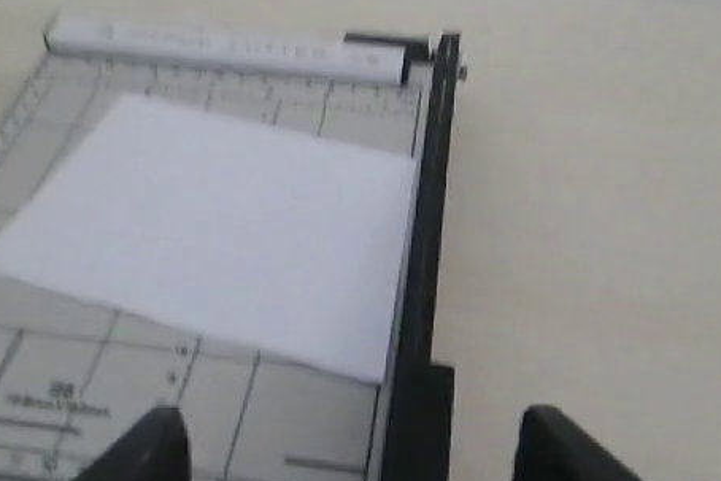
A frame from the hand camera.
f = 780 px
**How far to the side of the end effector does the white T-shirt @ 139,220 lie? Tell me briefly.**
I can't answer that: there isn't a white T-shirt in the photo.

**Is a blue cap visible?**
No.

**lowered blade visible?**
Yes.

